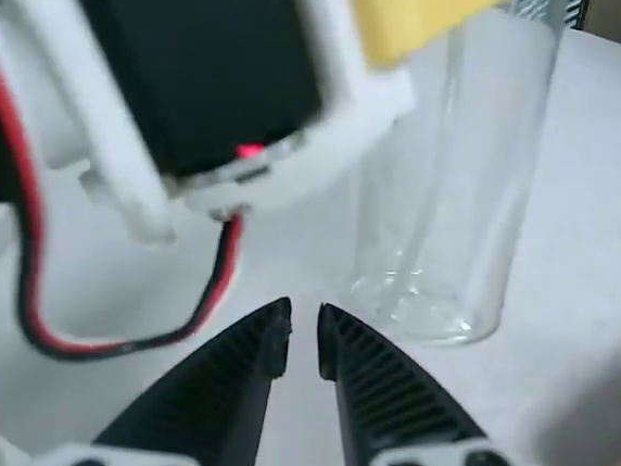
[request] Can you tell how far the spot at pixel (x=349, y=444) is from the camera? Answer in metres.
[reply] ~0.09m
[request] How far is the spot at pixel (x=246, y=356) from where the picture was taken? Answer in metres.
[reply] ~0.11m
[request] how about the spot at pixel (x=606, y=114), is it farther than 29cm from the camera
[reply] yes
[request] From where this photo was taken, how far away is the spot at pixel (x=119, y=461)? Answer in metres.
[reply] ~0.07m
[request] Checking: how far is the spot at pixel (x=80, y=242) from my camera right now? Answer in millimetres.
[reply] ~352mm
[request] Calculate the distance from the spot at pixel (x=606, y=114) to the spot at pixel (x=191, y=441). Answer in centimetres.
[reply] ~40cm
